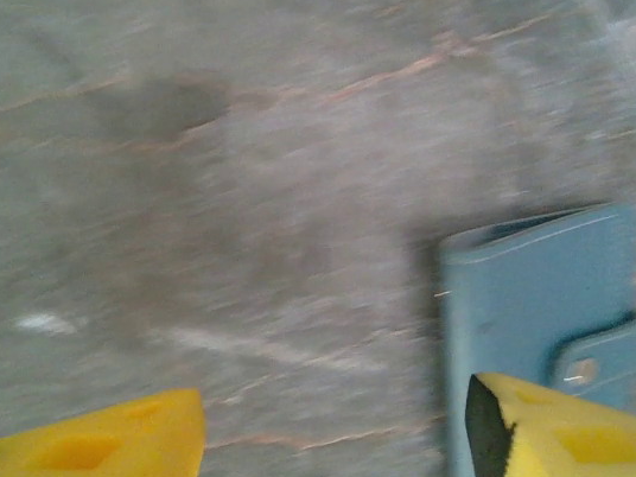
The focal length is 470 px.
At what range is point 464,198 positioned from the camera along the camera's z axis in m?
0.15

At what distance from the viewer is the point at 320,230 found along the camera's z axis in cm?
13.7

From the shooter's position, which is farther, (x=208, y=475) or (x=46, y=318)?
(x=208, y=475)

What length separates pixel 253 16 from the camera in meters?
0.12

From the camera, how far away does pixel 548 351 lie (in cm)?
15.2

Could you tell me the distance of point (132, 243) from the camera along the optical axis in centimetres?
12.2

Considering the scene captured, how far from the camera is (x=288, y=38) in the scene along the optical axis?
122 mm

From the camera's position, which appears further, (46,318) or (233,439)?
(233,439)

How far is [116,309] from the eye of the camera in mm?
125

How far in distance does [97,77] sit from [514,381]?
11.3 centimetres

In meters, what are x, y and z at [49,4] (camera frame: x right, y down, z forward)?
(-0.061, -0.053, 0.105)

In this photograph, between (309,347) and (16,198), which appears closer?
(16,198)

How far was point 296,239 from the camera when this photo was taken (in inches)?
5.32

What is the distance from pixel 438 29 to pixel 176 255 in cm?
9.8

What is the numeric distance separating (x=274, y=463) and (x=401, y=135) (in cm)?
11.0

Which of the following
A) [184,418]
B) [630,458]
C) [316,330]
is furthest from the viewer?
[316,330]

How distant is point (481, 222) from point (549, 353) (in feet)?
0.16

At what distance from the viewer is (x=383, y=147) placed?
136 millimetres

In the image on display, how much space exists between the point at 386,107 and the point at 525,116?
4.9 cm

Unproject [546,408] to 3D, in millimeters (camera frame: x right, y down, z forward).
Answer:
(36, 27, 73)

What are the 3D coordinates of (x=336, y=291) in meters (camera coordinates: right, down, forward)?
(0.006, 0.016, 0.143)

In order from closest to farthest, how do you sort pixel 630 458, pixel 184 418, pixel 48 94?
pixel 630 458 → pixel 184 418 → pixel 48 94

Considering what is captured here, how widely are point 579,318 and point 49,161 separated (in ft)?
0.54
